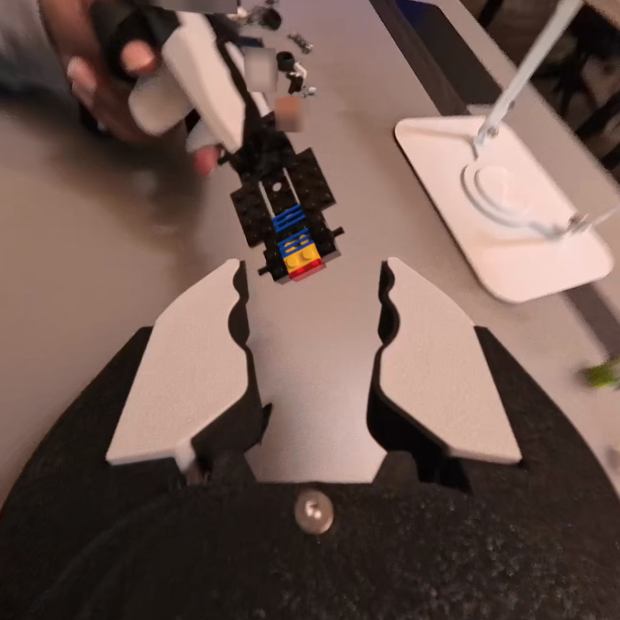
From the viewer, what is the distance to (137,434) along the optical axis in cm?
6.7

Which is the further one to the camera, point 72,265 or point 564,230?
point 564,230

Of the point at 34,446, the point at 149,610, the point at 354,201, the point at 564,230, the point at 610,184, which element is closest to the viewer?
the point at 149,610

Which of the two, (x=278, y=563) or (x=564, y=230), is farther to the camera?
(x=564, y=230)

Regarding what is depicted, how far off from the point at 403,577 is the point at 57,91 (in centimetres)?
33.9

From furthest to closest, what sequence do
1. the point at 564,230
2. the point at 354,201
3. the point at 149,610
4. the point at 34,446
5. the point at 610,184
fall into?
the point at 610,184, the point at 564,230, the point at 354,201, the point at 34,446, the point at 149,610

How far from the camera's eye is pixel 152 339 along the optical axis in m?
0.088

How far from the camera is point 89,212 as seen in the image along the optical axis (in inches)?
8.82

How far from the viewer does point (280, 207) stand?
15.3 cm

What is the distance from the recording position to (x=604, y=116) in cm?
141.5

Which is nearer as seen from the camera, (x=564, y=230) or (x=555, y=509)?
(x=555, y=509)

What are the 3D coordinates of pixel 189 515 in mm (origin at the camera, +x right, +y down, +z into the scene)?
(-18, 30, 52)

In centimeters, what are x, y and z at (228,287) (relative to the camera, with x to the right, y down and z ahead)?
(-2.7, -0.8, 10.7)

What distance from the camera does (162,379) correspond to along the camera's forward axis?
7.8cm

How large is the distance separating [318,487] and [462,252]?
280mm

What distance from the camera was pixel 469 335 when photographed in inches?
3.48

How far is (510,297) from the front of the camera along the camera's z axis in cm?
27.1

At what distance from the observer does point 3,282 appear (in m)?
0.196

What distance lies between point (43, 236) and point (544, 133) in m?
0.544

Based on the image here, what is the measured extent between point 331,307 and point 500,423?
0.566ft

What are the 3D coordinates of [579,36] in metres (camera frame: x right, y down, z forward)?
(1.354, -1.375, 1.494)

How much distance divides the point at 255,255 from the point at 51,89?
0.720 ft

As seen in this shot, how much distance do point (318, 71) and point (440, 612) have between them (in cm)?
43.3
